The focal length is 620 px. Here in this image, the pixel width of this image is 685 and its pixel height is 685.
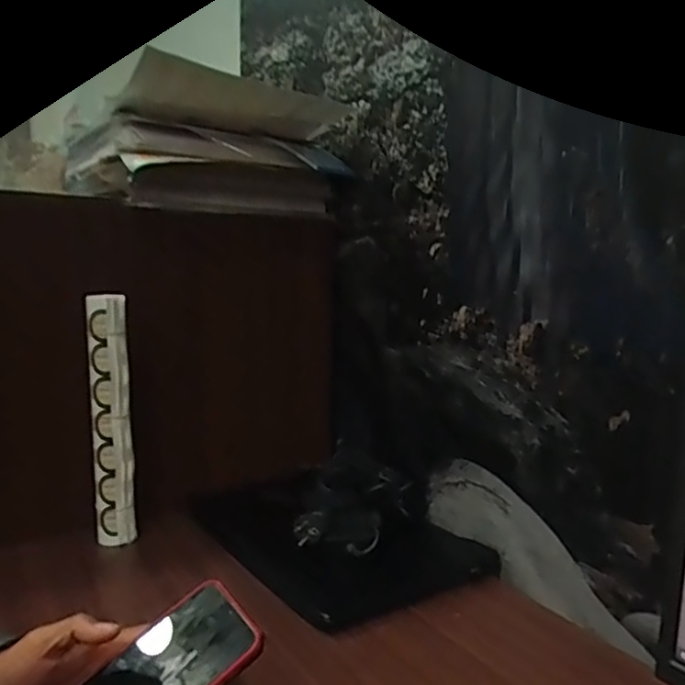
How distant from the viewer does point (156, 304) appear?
0.866m

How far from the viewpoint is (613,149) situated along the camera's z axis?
23.96 inches

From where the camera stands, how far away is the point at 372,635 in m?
0.612

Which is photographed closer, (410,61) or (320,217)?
(410,61)

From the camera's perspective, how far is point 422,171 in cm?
84.8

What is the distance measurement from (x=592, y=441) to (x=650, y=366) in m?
0.105

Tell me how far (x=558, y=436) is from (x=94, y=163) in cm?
71.2

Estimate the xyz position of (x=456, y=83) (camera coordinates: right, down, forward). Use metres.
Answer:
(0.145, -0.328, 0.782)

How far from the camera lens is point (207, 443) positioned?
964 mm

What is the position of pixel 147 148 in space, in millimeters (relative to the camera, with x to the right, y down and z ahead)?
(-259, -258, 820)

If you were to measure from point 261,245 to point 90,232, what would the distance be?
0.290m

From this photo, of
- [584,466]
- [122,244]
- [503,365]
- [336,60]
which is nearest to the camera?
[584,466]

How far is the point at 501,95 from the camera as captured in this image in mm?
720

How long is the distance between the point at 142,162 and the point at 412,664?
67.7 cm

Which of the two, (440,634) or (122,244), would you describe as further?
(122,244)

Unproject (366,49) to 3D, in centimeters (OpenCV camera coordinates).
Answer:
(3.7, -44.5, 93.6)

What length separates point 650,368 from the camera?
0.594m

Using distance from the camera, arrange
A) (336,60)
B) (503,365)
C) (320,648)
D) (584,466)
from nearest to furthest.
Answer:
(320,648), (584,466), (503,365), (336,60)

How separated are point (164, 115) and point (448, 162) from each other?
1.239ft

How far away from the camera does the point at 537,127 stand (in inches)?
26.82

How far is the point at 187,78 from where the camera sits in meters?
0.820

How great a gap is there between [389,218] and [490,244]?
0.209 metres

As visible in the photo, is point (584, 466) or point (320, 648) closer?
point (320, 648)
